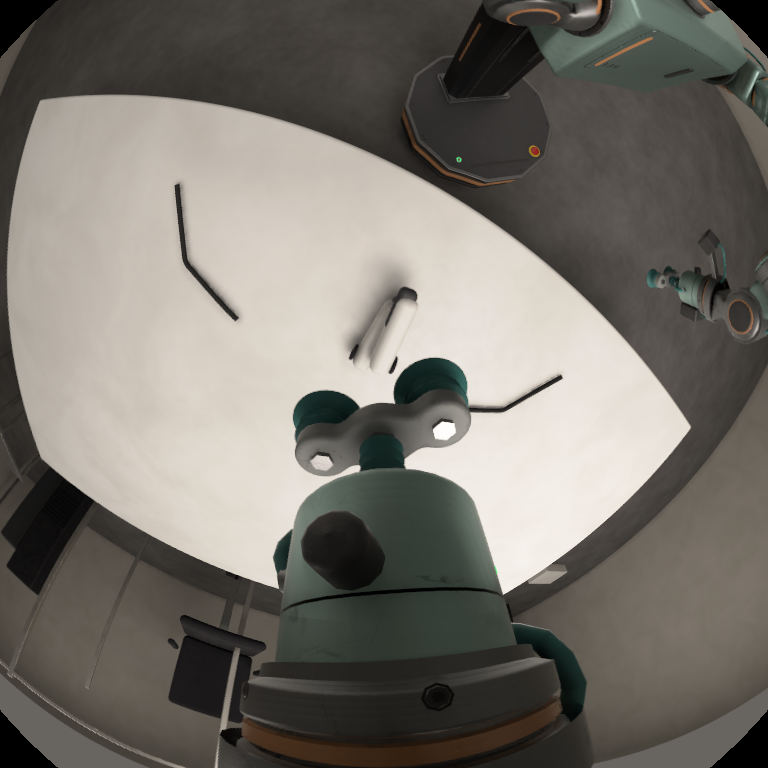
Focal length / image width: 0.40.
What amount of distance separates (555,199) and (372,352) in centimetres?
124.4

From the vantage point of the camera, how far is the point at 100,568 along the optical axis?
2.33 meters

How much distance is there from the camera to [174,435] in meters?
0.76

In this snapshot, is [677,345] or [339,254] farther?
[677,345]

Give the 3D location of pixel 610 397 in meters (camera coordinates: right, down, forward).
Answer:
(0.670, 0.040, 0.725)

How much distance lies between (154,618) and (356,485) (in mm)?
4912

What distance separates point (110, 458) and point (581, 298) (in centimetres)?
164.0

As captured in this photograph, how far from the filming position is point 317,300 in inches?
23.37

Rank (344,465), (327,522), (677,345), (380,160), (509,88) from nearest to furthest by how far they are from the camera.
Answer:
(327,522)
(344,465)
(380,160)
(509,88)
(677,345)

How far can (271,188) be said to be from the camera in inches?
18.77

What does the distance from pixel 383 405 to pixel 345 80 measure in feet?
4.88

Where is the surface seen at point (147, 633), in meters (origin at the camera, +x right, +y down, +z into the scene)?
(-3.075, 3.244, 2.099)

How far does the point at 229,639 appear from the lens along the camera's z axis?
1518 millimetres

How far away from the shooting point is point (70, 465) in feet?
2.89

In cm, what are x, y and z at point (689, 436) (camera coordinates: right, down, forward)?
(302.1, 51.9, 188.0)

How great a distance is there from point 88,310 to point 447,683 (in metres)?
1.04

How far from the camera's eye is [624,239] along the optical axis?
1.14 m

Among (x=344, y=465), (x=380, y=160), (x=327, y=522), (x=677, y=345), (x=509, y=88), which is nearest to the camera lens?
(x=327, y=522)

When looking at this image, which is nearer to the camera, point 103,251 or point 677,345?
point 103,251

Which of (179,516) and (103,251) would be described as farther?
(179,516)

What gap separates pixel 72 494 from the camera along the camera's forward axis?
1902 mm

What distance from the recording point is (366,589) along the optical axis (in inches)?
1.66

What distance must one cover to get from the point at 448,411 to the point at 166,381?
83.4 centimetres
